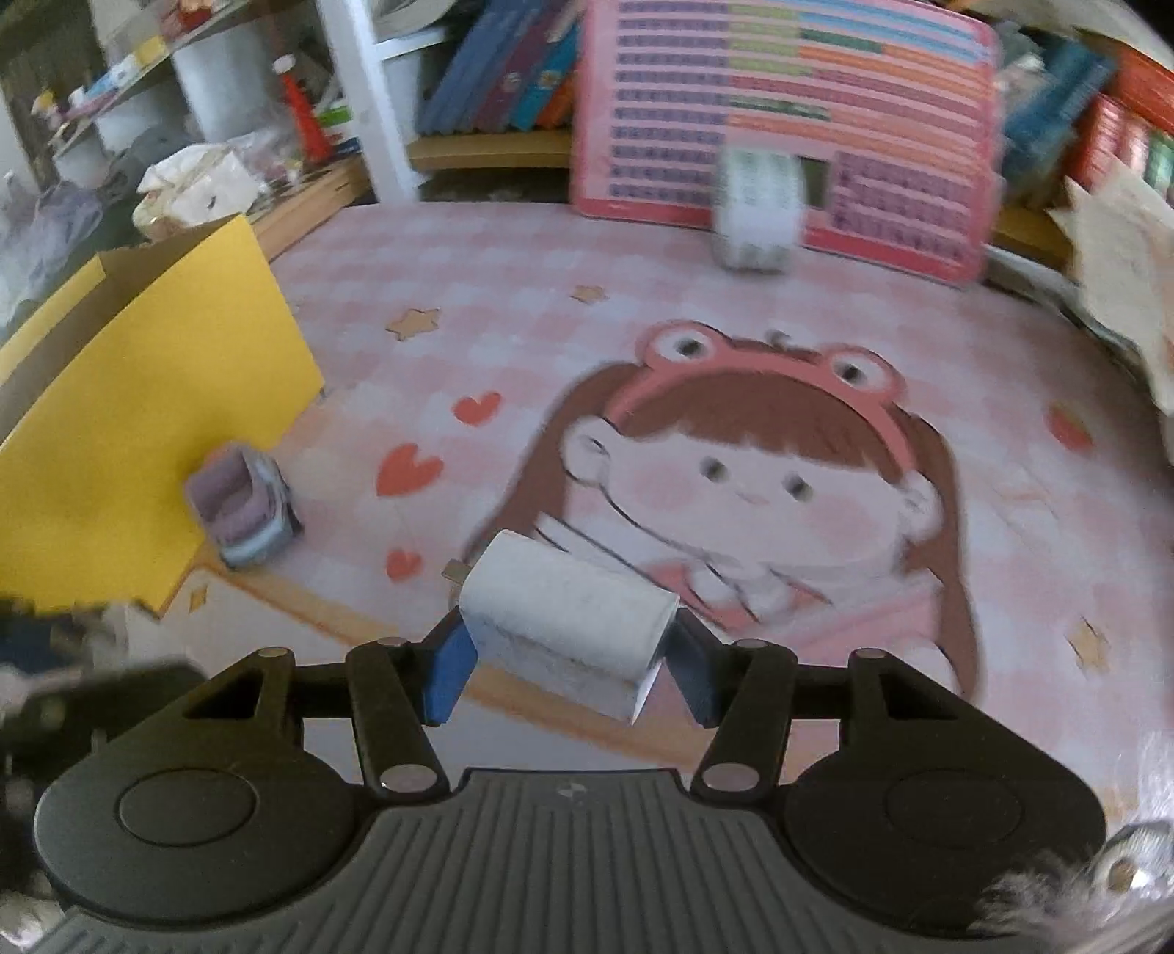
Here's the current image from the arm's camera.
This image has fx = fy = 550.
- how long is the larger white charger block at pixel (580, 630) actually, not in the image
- 4.7cm.
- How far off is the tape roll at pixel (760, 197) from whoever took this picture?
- 26.5cm.
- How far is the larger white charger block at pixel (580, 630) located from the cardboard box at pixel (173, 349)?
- 22.3cm.
